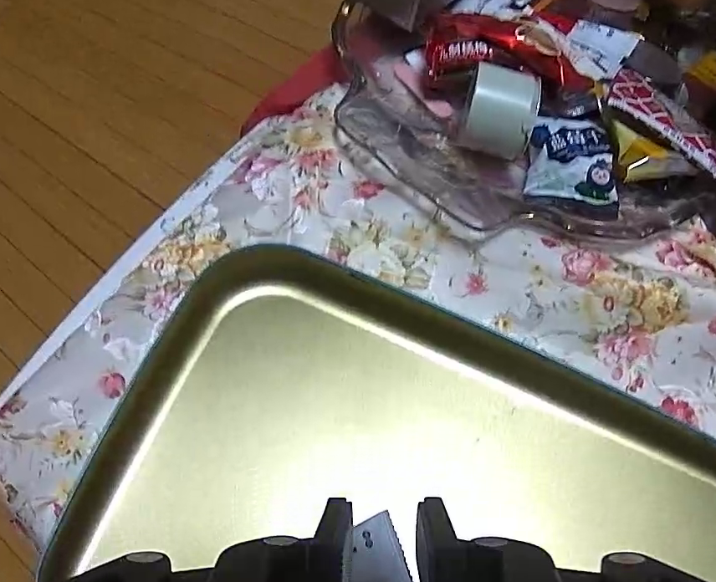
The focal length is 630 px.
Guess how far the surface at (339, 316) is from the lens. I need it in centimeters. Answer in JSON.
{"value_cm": 28.8}
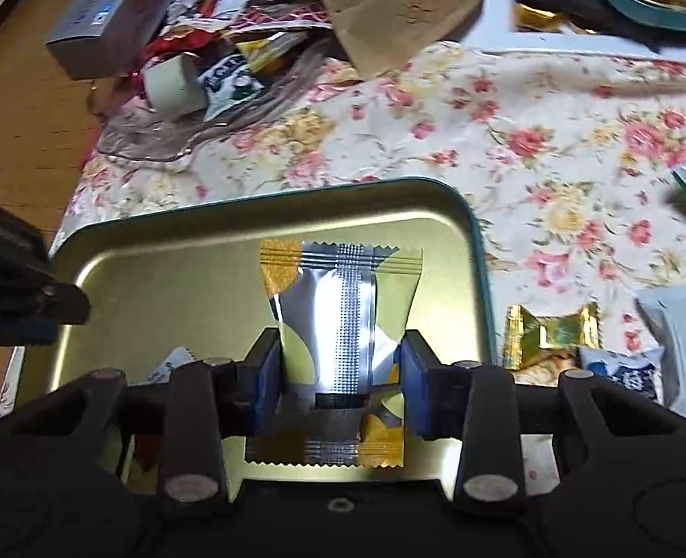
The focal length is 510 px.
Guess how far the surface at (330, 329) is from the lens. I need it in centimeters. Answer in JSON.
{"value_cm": 13.3}
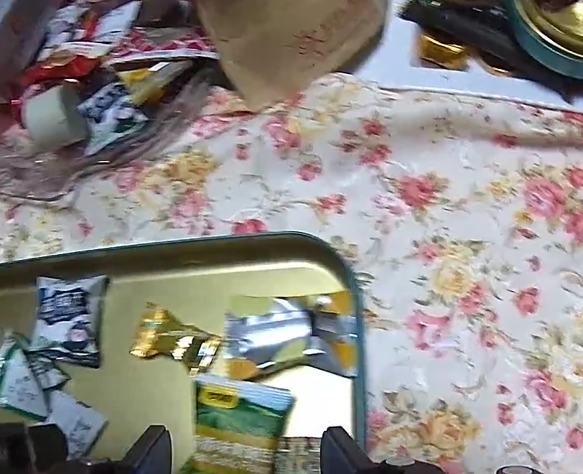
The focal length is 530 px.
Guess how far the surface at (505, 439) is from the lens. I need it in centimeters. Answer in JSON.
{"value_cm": 24.9}
